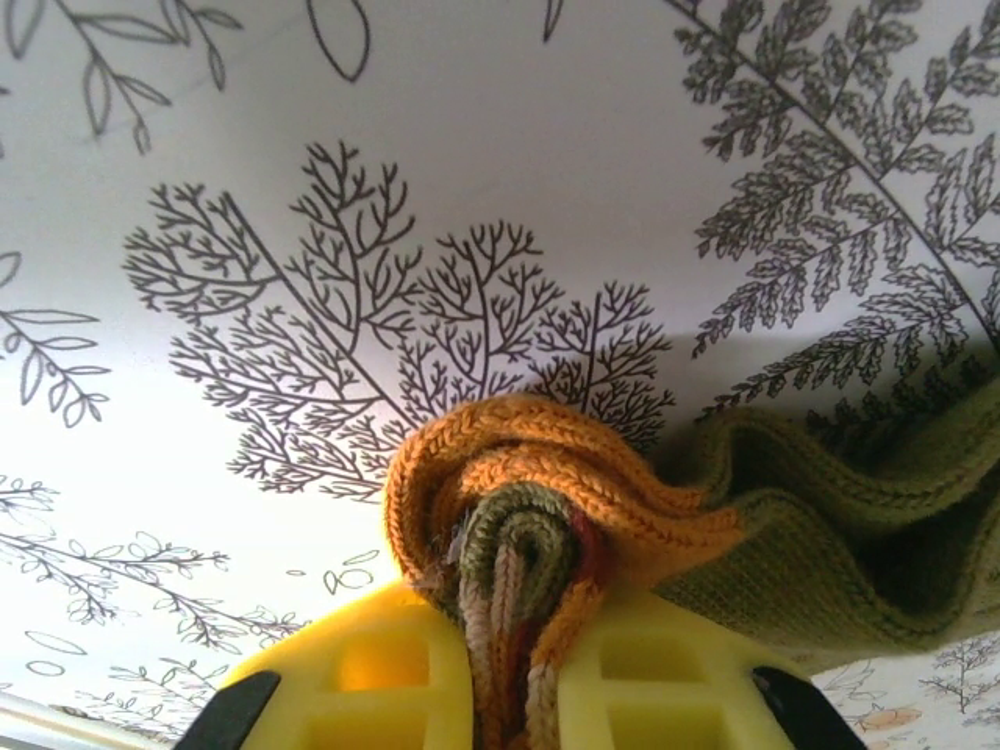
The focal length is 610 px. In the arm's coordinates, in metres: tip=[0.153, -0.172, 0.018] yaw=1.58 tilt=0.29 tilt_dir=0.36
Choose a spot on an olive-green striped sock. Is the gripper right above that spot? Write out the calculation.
Olive-green striped sock: at (516, 500)
Spot straight below the gripper: (509, 542)
Offset right in the image ≈ -0.001 m
Offset up in the image ≈ 0.027 m
Image right, in the arm's axes = (cos(yaw), sin(yaw)) = (cos(1.58), sin(1.58)) = (-0.009, 1.000)
Image up, in the arm's axes = (-sin(yaw), cos(yaw)) = (-1.000, -0.009)
Move = offset right × image right + offset up × image up = -0.001 × (-0.009, 1.000) + 0.027 × (-1.000, -0.009) = (-0.027, -0.001) m
Target = tip + move = (0.153, -0.172) + (-0.027, -0.001) = (0.126, -0.173) m
Length of the move = √((-0.027)² + (-0.001)²) = 0.027 m
Lined up (within 0.02 m)? 0.027 ≥ 0.02, so no
